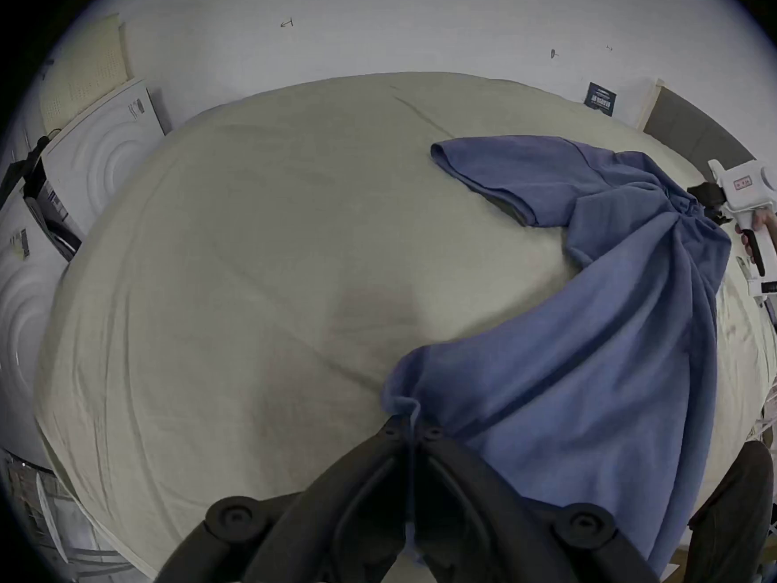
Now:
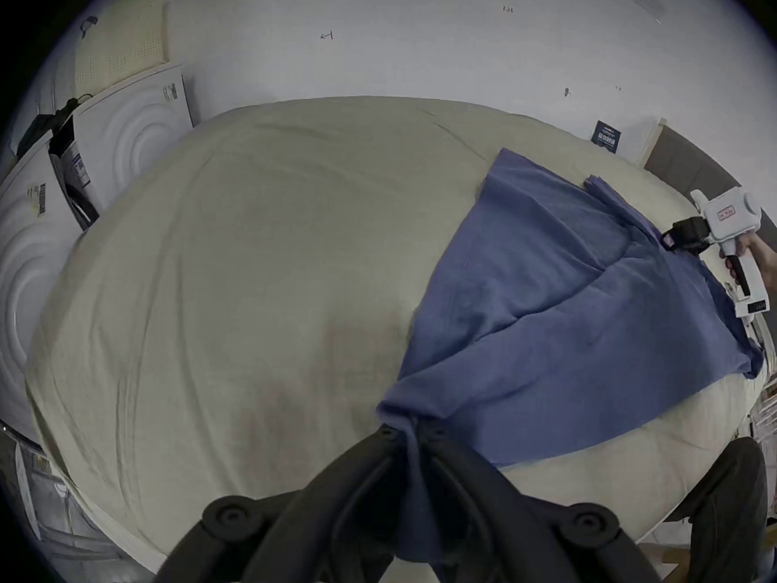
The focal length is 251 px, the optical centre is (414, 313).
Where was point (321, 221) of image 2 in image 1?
[240, 239]
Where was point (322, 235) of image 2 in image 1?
[237, 258]
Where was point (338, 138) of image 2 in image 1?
[285, 132]
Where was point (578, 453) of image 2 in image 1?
hidden
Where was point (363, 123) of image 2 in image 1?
[317, 109]
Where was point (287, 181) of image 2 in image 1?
[222, 193]
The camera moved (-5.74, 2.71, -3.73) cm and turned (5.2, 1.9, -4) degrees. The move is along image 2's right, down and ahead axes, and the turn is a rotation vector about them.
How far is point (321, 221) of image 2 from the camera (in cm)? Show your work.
Same point in image 1: (240, 239)
Lens distortion: too large to triangulate
Estimated depth ≈ 19.8 cm
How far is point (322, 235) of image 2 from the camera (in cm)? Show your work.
Same point in image 1: (237, 258)
Lens distortion: too large to triangulate
Estimated depth ≈ 18.8 cm
